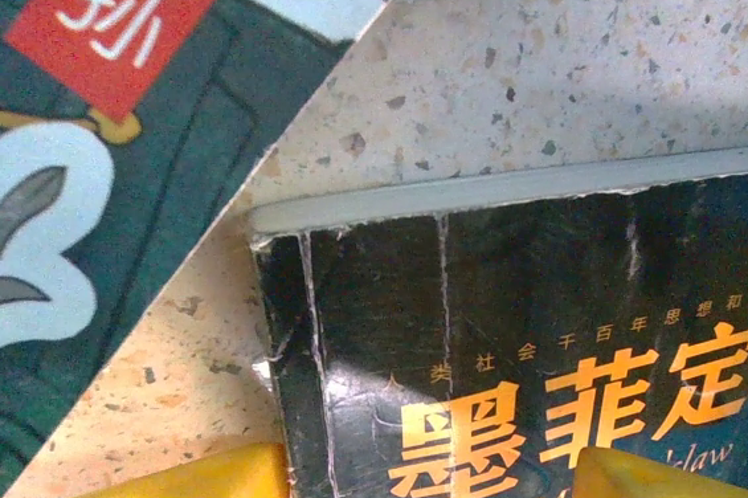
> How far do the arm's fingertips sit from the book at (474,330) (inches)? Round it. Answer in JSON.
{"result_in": 1}
